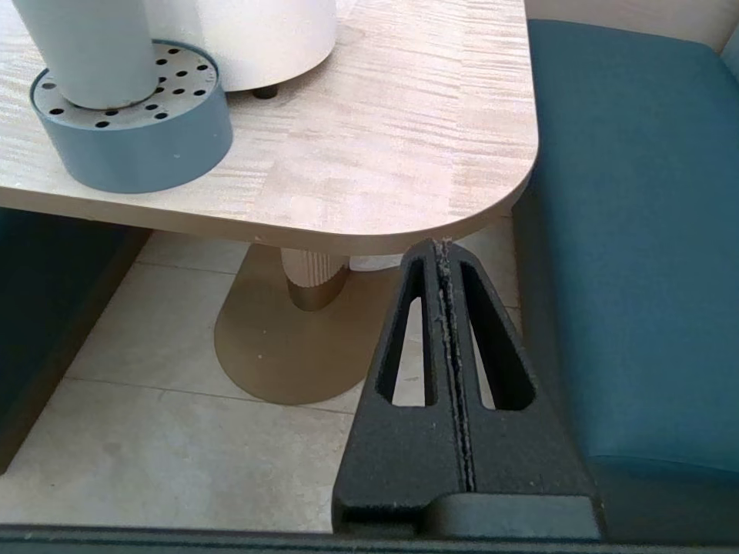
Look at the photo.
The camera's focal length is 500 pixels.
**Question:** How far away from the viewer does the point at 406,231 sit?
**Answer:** 32.0 cm

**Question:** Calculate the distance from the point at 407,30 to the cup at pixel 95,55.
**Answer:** 33.9 cm

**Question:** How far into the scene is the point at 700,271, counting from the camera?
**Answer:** 73.4 cm

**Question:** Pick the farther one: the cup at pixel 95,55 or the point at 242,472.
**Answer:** the point at 242,472

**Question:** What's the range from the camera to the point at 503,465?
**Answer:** 7.0 cm

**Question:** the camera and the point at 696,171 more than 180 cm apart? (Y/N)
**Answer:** N

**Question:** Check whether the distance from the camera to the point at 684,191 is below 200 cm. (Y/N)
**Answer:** Y

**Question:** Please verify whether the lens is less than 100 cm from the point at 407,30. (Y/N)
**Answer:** Y

